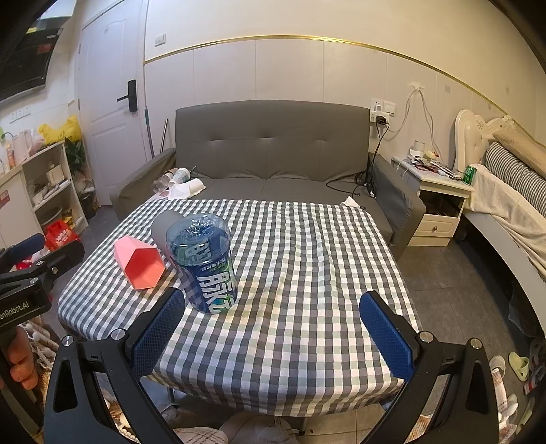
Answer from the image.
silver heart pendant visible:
No
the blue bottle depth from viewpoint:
20 centimetres
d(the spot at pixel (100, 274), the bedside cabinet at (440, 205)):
173 centimetres
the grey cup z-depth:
30 centimetres
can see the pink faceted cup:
Yes
